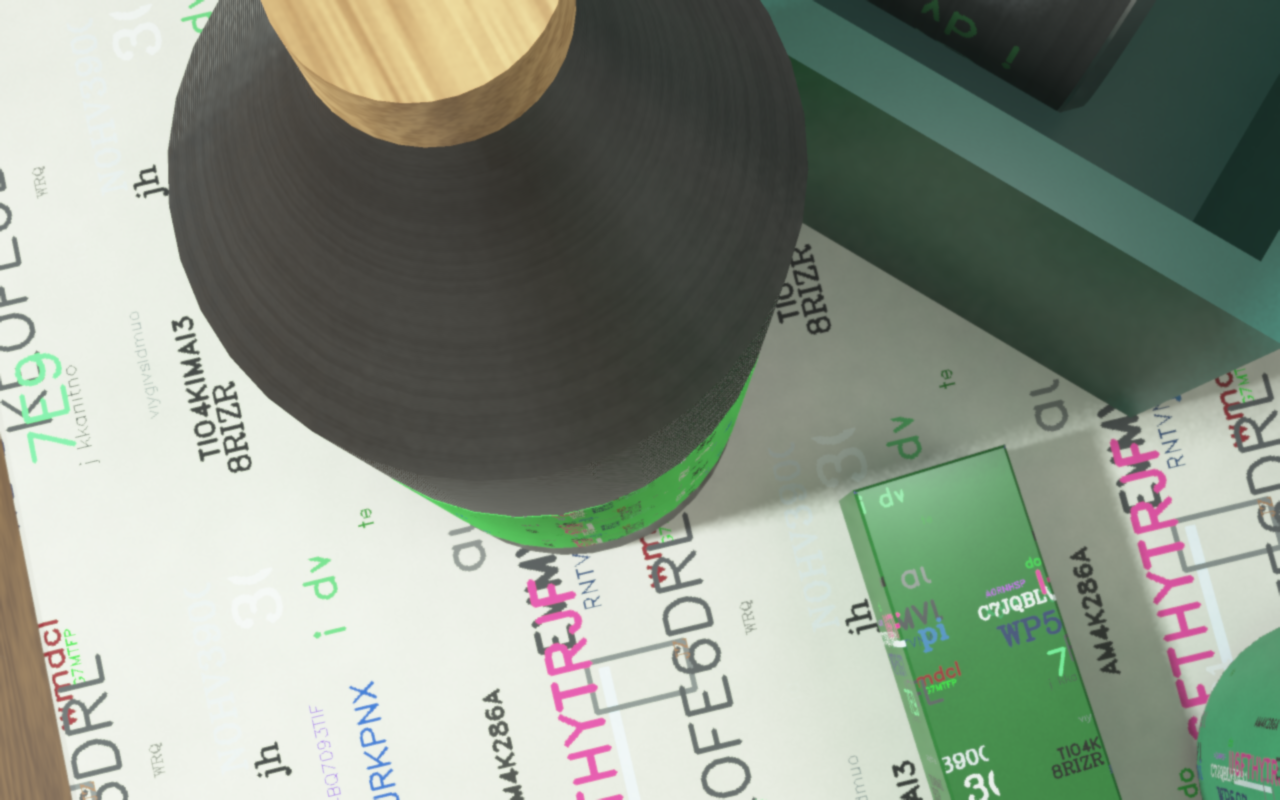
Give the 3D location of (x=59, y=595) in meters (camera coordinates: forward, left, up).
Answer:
(0.479, 0.150, -0.051)

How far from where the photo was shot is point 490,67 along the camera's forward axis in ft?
0.572

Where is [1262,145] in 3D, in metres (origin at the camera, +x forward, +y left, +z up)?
(0.447, -0.150, 0.062)

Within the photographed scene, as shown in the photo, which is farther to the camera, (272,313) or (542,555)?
(542,555)

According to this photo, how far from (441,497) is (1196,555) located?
24.8 centimetres

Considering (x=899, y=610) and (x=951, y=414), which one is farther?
(x=951, y=414)

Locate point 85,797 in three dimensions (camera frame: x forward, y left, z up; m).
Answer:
(0.472, 0.142, -0.101)

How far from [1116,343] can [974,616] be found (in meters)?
0.072

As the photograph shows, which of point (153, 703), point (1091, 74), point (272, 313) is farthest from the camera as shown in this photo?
point (153, 703)

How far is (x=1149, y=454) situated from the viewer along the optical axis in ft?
1.576

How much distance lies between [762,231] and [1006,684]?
0.739 feet

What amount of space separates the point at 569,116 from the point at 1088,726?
0.282 m

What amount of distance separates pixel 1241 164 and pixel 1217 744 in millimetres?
143

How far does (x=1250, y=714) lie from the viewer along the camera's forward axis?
43.1 centimetres

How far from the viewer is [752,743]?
1.549 ft

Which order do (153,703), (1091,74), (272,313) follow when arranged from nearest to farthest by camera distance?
(272,313), (1091,74), (153,703)

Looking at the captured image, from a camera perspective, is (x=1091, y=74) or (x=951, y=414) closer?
(x=1091, y=74)

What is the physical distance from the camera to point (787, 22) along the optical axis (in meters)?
0.372

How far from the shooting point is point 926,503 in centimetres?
44.3

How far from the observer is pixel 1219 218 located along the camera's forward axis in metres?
0.445

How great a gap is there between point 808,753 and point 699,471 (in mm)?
114

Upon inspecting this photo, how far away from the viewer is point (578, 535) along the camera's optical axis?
0.392m

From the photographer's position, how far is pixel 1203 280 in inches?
14.35
